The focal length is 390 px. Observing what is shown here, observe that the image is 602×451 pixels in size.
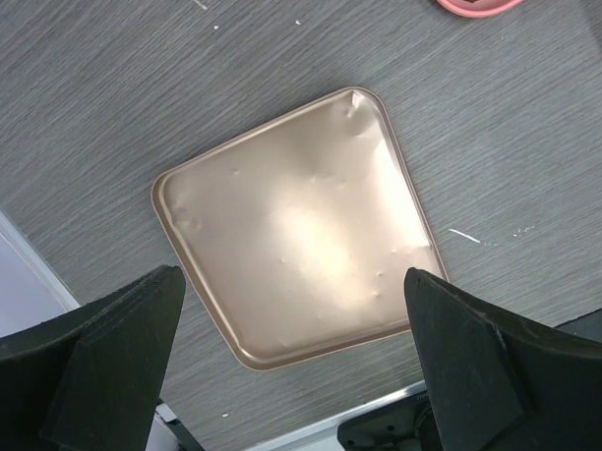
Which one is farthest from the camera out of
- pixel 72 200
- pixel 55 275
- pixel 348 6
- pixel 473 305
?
pixel 55 275

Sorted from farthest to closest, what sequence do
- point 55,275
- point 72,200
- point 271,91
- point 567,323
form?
point 55,275 > point 72,200 > point 567,323 > point 271,91

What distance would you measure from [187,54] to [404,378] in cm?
30.6

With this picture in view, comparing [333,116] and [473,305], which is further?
[333,116]

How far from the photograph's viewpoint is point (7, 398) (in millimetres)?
59

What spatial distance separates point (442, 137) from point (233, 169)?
149mm

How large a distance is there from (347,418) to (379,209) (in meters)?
0.201

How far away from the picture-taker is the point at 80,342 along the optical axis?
0.258 ft

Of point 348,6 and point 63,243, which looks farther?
point 63,243

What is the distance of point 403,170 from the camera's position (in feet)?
0.886

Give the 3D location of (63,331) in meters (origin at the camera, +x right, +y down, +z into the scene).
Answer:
(-0.051, 0.023, 0.082)

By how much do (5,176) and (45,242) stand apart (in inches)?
2.46

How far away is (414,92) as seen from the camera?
0.254m

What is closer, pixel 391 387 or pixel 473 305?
pixel 473 305

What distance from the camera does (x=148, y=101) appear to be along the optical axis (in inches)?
11.08

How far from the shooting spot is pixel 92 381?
3.29 inches

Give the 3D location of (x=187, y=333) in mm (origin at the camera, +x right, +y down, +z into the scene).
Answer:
(-101, 96, 343)

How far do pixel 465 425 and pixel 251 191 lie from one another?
224 mm

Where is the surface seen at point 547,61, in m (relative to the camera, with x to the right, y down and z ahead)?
(0.153, -0.102, 0.237)

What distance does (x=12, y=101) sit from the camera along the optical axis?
297 millimetres

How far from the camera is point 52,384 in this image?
7.0 cm

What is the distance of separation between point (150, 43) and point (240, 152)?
0.319ft

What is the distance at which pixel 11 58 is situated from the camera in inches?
11.26
